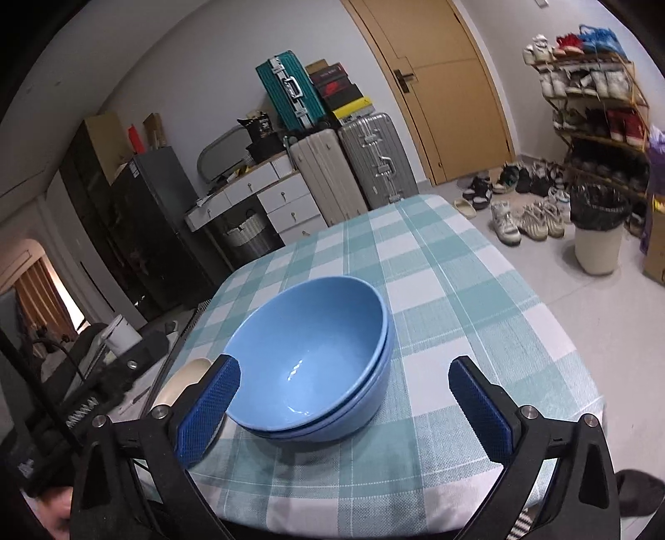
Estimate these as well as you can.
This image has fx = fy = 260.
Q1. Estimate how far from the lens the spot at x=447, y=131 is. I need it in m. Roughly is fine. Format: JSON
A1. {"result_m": 1.7}

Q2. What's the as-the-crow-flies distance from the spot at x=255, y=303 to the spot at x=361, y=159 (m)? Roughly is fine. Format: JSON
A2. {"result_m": 1.3}

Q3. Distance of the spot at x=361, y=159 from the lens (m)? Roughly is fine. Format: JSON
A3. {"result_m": 1.5}

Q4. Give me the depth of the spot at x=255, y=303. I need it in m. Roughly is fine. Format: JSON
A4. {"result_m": 0.5}

